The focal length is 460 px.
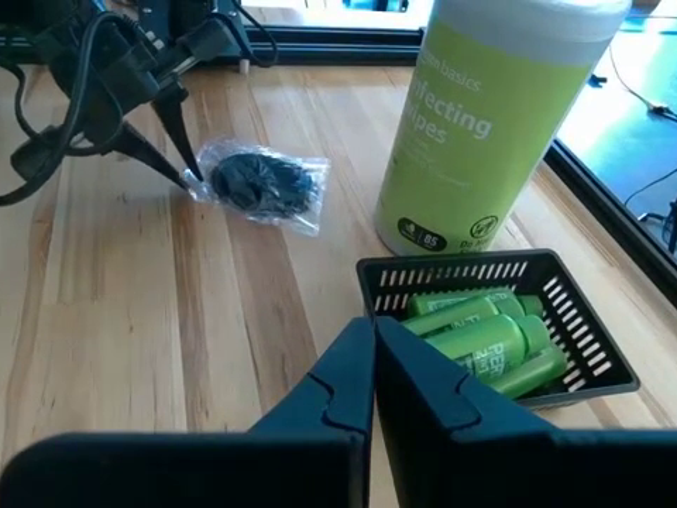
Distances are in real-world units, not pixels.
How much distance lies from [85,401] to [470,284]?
26.3cm

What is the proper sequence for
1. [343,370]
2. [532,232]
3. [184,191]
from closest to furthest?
[343,370] < [184,191] < [532,232]

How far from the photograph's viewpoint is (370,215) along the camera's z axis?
1.362 ft

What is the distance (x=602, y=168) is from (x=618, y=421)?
2134mm

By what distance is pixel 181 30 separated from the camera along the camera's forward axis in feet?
1.697

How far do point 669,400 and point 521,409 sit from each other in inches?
13.98

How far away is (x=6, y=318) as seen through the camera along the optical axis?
294 millimetres

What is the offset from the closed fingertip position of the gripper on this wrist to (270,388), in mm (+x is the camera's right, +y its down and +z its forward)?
(-53, 67, 183)

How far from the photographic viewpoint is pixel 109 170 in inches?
15.77

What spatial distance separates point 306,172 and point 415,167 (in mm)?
132

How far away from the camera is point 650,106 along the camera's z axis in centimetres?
263.5

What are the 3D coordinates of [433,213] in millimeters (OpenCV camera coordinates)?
(69, -29, 335)

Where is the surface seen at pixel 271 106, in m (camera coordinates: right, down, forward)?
(-0.075, -0.164, 0.510)

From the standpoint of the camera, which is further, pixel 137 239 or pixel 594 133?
pixel 594 133

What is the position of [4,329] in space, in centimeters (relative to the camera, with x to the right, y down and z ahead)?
(-21.4, 4.8, 28.9)

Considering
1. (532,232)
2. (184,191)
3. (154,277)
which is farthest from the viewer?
(532,232)

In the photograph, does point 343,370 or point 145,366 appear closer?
point 343,370

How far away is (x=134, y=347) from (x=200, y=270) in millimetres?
75

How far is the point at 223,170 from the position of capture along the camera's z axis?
400mm

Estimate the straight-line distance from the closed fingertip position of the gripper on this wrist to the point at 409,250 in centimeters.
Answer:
26.3

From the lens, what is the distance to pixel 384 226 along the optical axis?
38.0 centimetres

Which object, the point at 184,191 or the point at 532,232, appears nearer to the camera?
the point at 184,191

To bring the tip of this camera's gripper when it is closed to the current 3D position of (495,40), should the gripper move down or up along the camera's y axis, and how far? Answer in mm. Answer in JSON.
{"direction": "up", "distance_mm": 133}

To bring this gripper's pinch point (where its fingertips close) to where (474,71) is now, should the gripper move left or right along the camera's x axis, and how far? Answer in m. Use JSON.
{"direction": "right", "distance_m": 0.068}

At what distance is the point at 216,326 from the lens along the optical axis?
31.5 centimetres

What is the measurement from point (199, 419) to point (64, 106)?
0.360m

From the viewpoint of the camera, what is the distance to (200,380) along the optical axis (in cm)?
28.8
